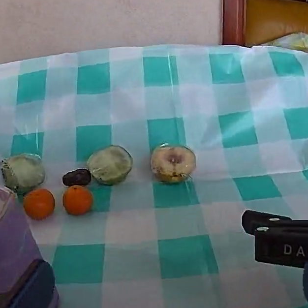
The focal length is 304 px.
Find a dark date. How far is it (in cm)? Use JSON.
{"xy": [76, 176], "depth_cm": 39.5}
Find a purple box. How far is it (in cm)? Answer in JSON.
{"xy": [4, 242], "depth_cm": 16.7}
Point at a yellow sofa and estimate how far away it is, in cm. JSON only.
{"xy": [299, 23], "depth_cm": 130.2}
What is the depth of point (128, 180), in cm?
42.6
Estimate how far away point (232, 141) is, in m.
0.466
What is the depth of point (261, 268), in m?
0.286
